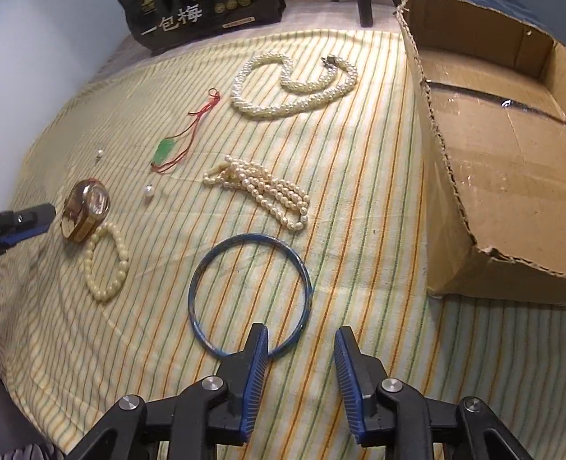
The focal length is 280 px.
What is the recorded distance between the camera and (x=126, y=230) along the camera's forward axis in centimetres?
19.2

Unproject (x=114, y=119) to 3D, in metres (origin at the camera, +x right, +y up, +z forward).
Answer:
(-0.211, 0.144, 0.282)

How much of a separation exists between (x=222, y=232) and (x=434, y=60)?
0.238 m

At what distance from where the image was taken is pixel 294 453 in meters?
0.102

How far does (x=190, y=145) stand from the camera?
0.211 meters

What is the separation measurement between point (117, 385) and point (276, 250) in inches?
5.51

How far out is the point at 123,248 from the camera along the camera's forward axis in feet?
0.598

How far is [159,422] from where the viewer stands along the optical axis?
6.1cm

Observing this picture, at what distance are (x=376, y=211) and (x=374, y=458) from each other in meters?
0.130

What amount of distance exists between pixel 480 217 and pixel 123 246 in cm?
23.5

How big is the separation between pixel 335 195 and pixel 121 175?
7.62 inches

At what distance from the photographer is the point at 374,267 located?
13.5 cm

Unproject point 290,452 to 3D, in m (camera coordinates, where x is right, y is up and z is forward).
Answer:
(0.002, -0.107, 0.103)

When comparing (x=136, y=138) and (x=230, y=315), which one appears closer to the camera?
(x=230, y=315)

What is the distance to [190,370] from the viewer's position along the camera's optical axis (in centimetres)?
13.3

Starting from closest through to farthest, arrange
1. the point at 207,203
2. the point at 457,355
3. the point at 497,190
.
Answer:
the point at 457,355
the point at 497,190
the point at 207,203

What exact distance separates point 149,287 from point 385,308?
0.468 feet

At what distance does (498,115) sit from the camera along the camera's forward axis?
0.506ft

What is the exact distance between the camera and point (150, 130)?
0.242 metres

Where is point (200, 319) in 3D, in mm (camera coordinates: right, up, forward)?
(-47, -49, 145)

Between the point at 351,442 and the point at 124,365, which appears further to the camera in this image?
the point at 124,365

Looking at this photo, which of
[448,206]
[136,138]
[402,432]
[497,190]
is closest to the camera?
[402,432]

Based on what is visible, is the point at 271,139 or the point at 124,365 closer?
the point at 124,365
